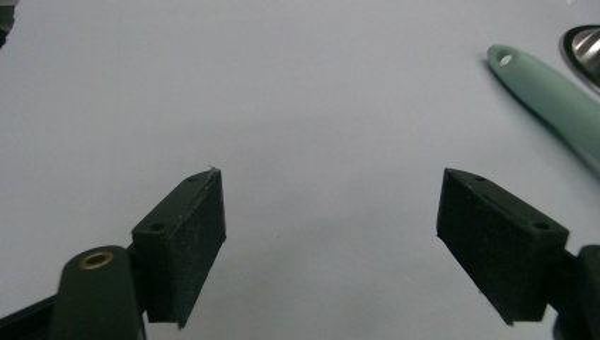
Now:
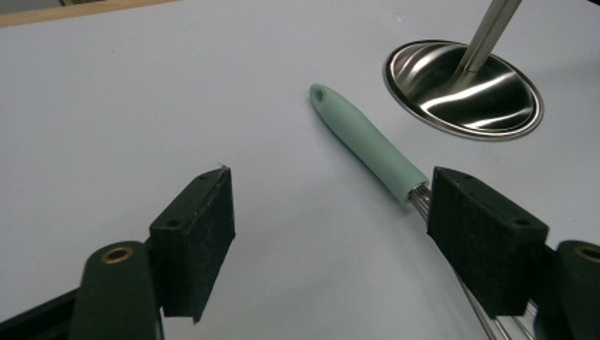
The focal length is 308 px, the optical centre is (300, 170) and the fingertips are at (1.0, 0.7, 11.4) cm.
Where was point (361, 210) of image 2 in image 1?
[556, 179]
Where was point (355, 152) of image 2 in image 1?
[550, 119]
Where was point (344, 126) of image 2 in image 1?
[540, 90]
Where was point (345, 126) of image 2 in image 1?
[542, 90]
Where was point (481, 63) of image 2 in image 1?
out of view
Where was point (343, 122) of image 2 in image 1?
[538, 85]
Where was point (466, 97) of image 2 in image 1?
out of view
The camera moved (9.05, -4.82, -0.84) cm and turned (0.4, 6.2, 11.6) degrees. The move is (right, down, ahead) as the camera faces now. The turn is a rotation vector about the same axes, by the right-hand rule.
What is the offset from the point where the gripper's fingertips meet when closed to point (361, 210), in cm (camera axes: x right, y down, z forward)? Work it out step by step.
In image 1: (556, 179)
Lens distortion: small
Corrected for the turn = (556, 179) rotated by (-0.4, -6.2, -11.6) degrees = (501, 136)
Parallax in x = 501 - 361 = 140 px
Pixels from centre = 501 - 300 = 201 px
Depth = (focal length * move right - pixels from centre * move ahead) / parallax = (308 * 9.05 - 201 * (-0.84)) / 140 = (2787.4 - (-168.84)) / 140 = 2956.24 / 140 = 21.1 cm
Right of the camera = (x - centre x) * depth / focal length = (361 - 300) * 21.1 / 308 = 4.2 cm
Down from the camera = (y - centre y) * depth / focal length = (210 - 170) * 21.1 / 308 = 2.7 cm
From the fingertips = (right, down, depth) - fingertips = (4.2, 2.7, 21.1) - (1.0, 0.7, 11.4) = (3.2, 2.0, 9.7) cm
Between the fingers? no
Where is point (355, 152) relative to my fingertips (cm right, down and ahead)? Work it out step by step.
In image 1: (550, 119)
Lens distortion: small
Corrected for the turn = (550, 119) rotated by (-0.4, -6.2, -11.6) degrees = (485, 83)
Parallax in x = 485 - 355 = 130 px
Pixels from centre = 485 - 300 = 185 px
Depth = (focal length * move right - pixels from centre * move ahead) / parallax = (308 * 9.05 - 185 * (-0.84)) / 130 = (2787.4 - (-155.4)) / 130 = 2942.8 / 130 = 22.6 cm
Right of the camera = (x - centre x) * depth / focal length = (355 - 300) * 22.6 / 308 = 4.0 cm
Down from the camera = (y - centre y) * depth / focal length = (152 - 170) * 22.6 / 308 = -1.3 cm
From the fingertips = (right, down, depth) - fingertips = (4.0, -1.3, 22.6) - (1.0, 0.7, 11.4) = (3.0, -2.0, 11.2) cm
Between the fingers? no
